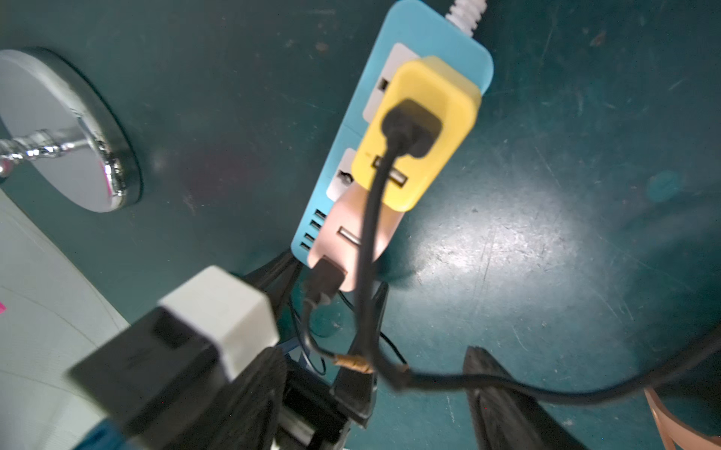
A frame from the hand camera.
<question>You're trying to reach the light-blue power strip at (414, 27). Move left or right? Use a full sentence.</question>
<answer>Relative to the gripper, the light-blue power strip at (414, 27) is on the right.</answer>
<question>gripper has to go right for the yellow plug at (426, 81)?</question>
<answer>Yes</answer>
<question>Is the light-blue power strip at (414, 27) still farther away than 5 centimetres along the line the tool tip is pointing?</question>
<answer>Yes</answer>
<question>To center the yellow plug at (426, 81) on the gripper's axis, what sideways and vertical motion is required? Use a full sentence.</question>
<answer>To line the gripper up with the yellow plug at (426, 81) in its own frame, it should move 0.020 metres to the right and 0.089 metres up.</answer>
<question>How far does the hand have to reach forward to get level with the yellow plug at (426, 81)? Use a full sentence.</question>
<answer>The forward distance from the fingertips along the gripper's axis to the yellow plug at (426, 81) is 0.033 metres.</answer>
